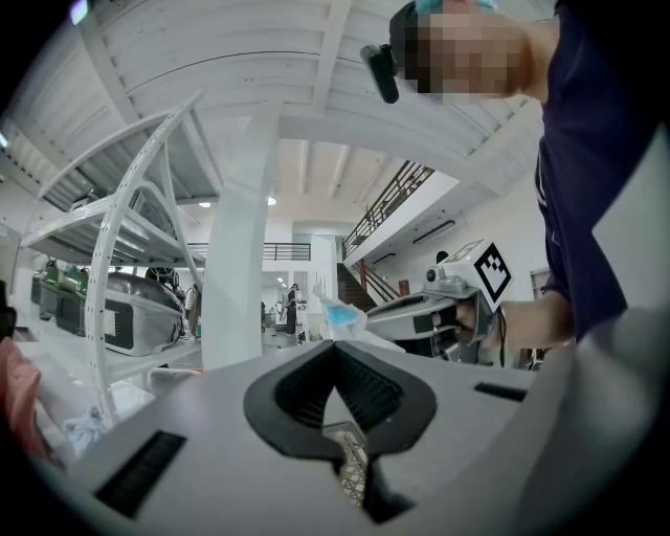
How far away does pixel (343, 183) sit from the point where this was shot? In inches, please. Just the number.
189.5

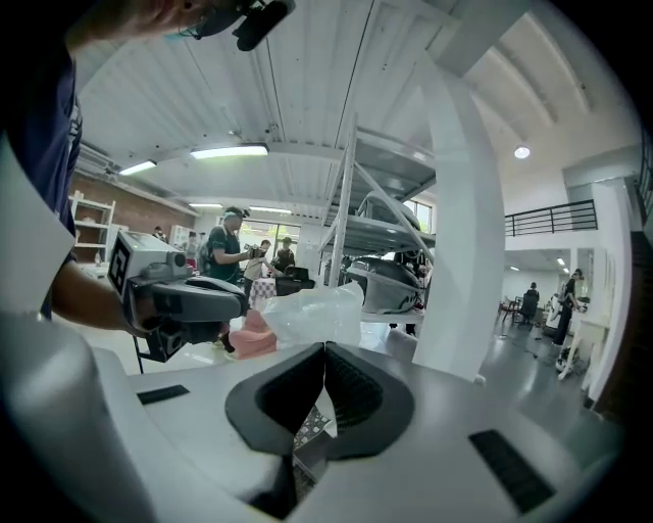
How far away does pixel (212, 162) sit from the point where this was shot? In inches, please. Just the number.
84.9

